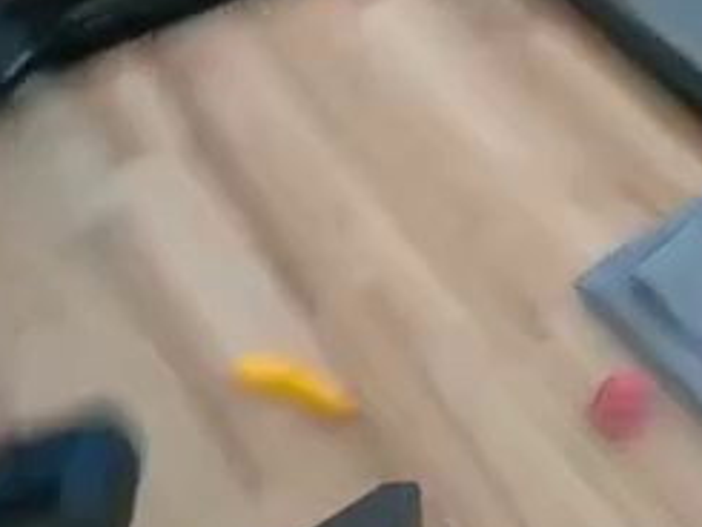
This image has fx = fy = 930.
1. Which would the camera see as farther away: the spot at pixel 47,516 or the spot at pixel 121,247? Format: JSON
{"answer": "spot at pixel 121,247"}
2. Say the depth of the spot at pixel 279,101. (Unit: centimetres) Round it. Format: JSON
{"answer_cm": 59}
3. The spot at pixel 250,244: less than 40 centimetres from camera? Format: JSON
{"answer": false}
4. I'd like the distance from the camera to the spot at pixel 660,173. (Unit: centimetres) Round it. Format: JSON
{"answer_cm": 50}
